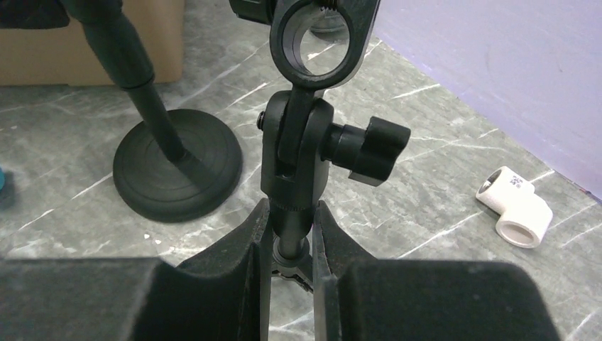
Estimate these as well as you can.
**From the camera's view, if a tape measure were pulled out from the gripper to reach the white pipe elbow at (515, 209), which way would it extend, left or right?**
right

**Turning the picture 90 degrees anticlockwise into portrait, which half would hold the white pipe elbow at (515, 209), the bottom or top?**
top

